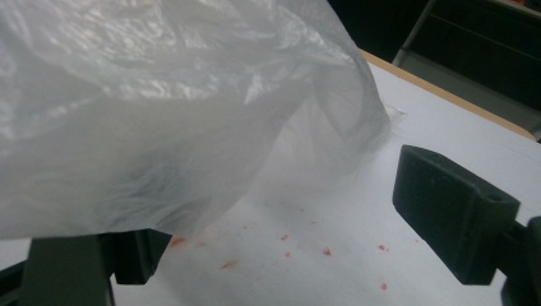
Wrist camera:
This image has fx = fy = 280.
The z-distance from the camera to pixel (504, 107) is 1.359 metres.
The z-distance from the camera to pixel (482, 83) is 1.370 metres.
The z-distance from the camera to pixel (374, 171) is 0.232 metres.
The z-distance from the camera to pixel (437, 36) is 1.378 metres.
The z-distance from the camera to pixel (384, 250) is 0.177 metres.
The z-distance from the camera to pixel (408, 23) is 1.422 metres.
